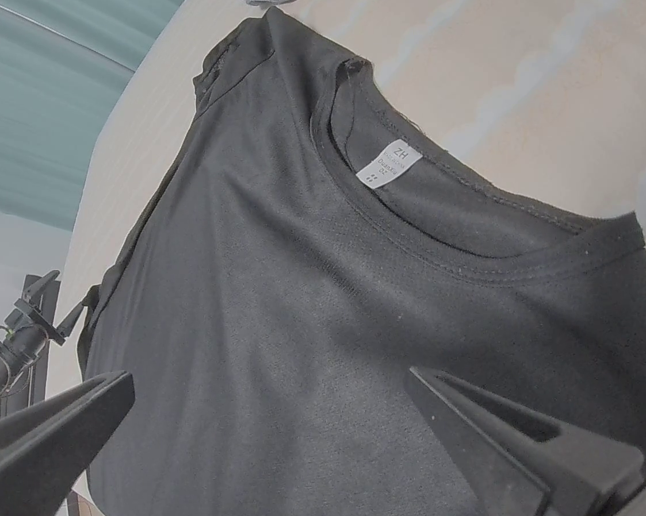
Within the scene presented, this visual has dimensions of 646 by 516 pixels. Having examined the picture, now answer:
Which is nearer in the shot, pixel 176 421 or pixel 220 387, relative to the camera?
pixel 220 387

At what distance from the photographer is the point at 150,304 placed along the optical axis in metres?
0.28

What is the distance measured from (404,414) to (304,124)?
7.00 inches

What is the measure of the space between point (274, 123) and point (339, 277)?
0.14 m

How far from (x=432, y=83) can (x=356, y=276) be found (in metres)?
0.12

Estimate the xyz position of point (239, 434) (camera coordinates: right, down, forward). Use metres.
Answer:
(-0.050, 0.116, 0.174)

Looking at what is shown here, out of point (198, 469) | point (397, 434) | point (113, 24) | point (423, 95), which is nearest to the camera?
point (397, 434)

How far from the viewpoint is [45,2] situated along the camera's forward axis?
669 millimetres

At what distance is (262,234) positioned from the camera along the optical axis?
201 millimetres

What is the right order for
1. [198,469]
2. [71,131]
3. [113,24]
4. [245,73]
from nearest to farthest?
[198,469], [245,73], [113,24], [71,131]

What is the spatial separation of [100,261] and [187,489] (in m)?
0.45

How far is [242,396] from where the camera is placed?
0.590 ft

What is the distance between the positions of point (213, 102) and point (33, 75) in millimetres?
1715

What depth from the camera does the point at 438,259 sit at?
0.431 feet

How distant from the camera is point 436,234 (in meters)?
0.14

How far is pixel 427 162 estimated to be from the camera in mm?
143

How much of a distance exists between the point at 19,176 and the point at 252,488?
8.144 feet

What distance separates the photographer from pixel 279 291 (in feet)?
0.59

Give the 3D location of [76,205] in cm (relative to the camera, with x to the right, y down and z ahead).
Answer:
(-192.1, -38.6, 181.1)

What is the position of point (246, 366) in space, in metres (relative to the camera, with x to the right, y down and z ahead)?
(-0.047, 0.071, 0.184)

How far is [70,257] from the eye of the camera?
2.445 ft

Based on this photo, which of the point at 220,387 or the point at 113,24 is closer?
the point at 220,387

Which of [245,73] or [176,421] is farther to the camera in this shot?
[245,73]
